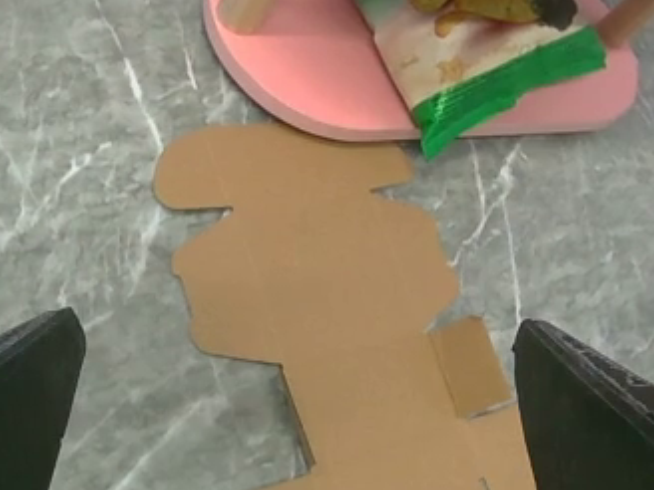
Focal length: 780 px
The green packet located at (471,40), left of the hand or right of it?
right

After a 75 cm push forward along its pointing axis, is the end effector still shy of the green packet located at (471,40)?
no

